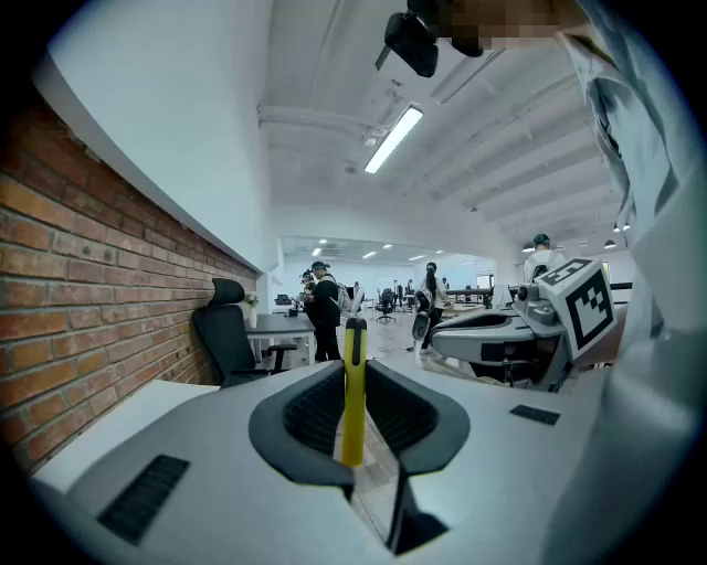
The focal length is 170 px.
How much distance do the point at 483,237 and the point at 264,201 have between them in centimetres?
647.0

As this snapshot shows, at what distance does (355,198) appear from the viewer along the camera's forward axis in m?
3.460

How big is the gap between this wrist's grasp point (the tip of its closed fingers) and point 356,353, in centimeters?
0.7

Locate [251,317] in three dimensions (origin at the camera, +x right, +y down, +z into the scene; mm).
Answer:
(-1004, 352, 1486)

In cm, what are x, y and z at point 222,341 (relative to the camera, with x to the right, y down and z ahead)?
(-86.6, 39.9, 91.2)

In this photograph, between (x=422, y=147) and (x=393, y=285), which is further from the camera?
(x=393, y=285)

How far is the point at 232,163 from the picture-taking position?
0.917m

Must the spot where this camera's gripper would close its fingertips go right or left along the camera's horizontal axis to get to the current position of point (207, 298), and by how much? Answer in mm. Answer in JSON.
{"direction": "left", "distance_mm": 1037}

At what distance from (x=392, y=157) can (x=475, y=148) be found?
5.012ft

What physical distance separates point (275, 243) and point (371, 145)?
2267 millimetres

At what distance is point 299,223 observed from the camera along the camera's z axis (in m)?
3.096

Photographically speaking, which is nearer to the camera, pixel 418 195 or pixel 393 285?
pixel 418 195

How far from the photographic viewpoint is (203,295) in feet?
3.001

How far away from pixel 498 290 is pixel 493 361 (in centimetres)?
319.3

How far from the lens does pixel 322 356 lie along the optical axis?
2.502 m

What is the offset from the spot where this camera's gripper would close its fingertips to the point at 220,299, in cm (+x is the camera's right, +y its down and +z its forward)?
(-86.3, 6.2, 80.2)

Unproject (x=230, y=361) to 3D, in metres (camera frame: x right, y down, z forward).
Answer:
(-0.824, 0.537, 0.913)

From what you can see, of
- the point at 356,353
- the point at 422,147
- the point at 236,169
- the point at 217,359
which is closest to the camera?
the point at 356,353

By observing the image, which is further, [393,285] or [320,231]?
[393,285]

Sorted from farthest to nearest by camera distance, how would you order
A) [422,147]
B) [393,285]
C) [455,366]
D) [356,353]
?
[393,285] → [422,147] → [455,366] → [356,353]

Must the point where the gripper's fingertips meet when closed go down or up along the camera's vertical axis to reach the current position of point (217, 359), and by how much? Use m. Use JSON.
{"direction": "down", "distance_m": 0.420}

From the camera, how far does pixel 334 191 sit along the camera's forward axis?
3.300 metres

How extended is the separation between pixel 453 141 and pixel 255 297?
143.17 inches

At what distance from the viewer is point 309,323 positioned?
181.2 cm

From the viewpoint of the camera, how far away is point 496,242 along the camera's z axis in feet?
16.857

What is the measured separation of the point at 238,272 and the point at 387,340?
3.107m

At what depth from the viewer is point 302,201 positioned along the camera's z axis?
10.174 ft
